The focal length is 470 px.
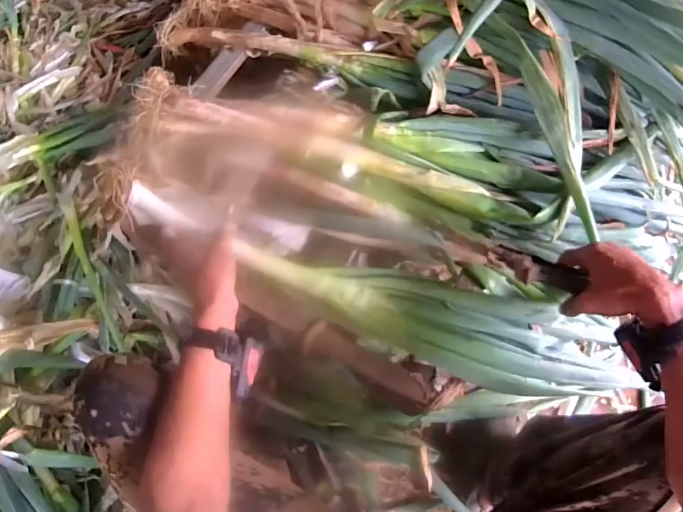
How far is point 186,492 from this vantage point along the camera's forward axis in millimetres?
348

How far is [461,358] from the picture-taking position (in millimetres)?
539

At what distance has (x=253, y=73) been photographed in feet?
3.670

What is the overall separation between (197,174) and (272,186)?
117 millimetres

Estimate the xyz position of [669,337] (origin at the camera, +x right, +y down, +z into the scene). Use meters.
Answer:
(0.305, 0.085, 0.358)

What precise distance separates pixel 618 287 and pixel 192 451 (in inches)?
16.72

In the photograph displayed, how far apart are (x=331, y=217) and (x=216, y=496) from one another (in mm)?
379

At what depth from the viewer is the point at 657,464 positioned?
35.8 centimetres

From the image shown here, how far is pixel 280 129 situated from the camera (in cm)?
58.5

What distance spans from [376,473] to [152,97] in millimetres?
719

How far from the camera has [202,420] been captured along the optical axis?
0.410 meters

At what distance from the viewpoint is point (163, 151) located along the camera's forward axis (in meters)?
0.634

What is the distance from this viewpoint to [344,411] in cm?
79.4

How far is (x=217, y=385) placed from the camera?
0.436m

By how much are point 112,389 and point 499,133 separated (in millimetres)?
555

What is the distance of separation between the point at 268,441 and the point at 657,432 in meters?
0.574

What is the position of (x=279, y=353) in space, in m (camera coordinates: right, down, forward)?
(-0.111, 0.176, 0.824)

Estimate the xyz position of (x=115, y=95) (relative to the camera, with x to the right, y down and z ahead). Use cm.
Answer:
(-52.3, -35.7, 94.4)
